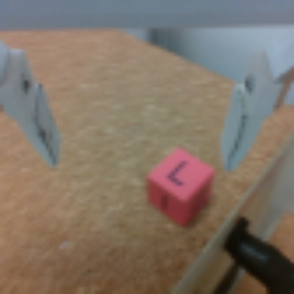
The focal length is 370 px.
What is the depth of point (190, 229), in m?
0.261
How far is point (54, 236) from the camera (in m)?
0.263
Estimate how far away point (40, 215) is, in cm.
27.4
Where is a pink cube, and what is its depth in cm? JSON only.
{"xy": [180, 187], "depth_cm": 23.9}
